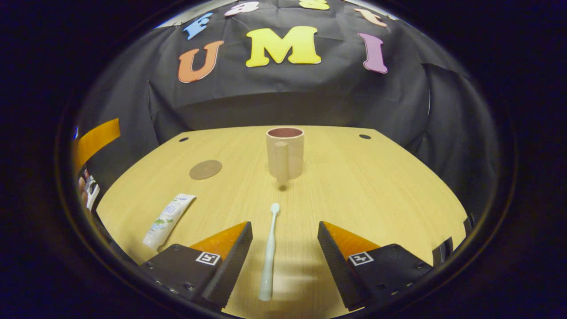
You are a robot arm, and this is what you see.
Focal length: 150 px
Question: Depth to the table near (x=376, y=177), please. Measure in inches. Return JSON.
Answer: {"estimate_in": 11.4}

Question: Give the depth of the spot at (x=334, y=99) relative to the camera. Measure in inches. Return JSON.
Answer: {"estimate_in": 22.9}

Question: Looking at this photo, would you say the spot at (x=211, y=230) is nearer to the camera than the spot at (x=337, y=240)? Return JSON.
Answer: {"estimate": false}

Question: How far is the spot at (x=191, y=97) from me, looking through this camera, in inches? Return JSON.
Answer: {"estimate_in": 22.2}

